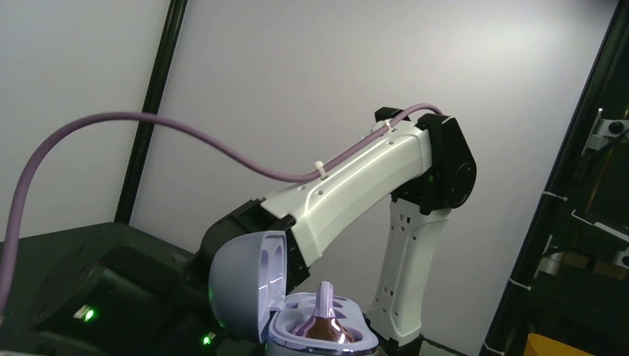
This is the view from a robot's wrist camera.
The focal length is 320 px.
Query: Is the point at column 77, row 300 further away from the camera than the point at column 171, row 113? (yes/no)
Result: no
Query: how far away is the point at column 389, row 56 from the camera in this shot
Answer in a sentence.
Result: Seen from the camera, the point at column 389, row 56 lies at a depth of 29.3 inches.
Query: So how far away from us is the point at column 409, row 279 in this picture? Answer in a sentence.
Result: From the lens, the point at column 409, row 279 is about 15.8 inches away.
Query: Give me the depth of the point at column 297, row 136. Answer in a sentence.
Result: The range from the camera to the point at column 297, row 136 is 31.4 inches.
